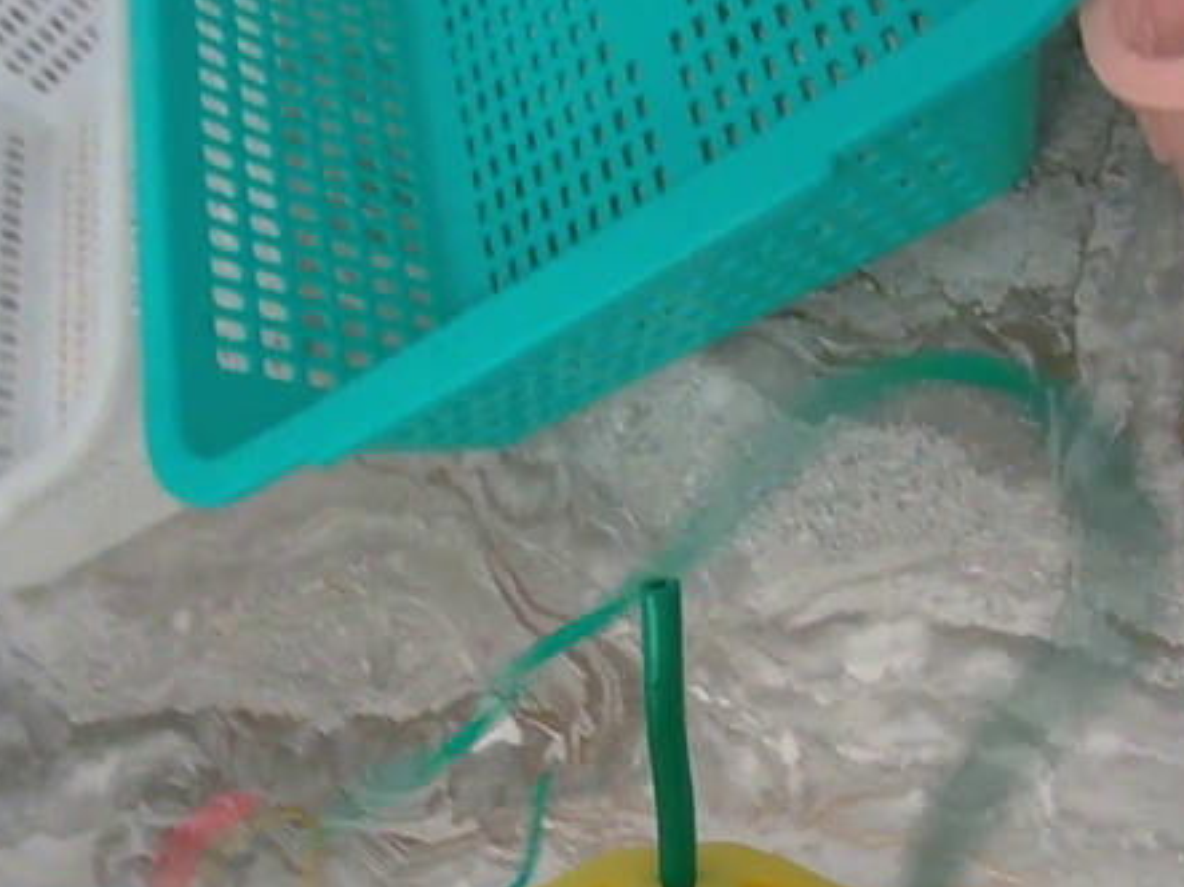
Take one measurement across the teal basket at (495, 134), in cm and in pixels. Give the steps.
Actual size ≈ 24.7 cm
Edges: (140, 185), (1008, 185)
Size in the image = 1008 − 140 = 868 px
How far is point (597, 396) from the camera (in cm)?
32.3
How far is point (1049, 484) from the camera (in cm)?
25.5
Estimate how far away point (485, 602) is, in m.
0.34
